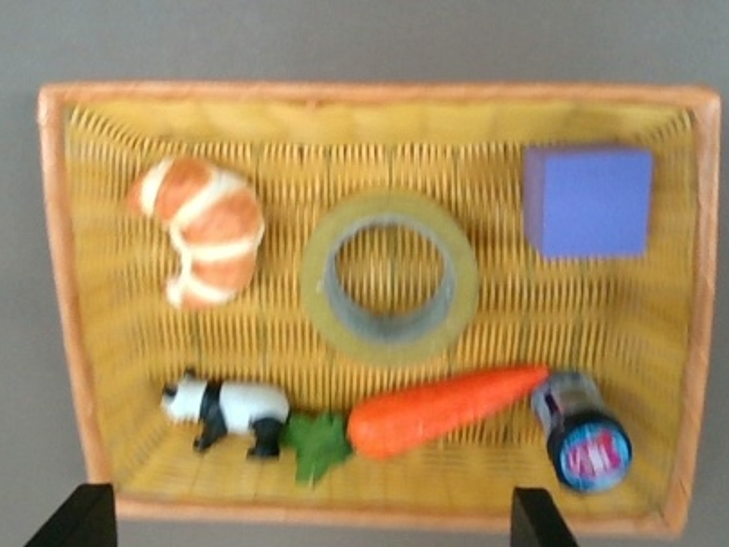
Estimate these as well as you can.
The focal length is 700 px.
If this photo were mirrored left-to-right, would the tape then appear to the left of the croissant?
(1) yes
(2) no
1

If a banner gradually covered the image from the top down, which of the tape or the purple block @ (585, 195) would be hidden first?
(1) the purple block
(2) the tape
1

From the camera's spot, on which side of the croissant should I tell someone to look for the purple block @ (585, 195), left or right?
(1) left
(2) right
2

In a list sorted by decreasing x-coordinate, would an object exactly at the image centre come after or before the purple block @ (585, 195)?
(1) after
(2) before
1

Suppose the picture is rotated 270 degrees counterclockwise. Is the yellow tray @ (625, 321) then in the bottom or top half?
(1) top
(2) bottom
2

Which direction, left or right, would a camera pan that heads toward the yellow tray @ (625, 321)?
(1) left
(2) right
2

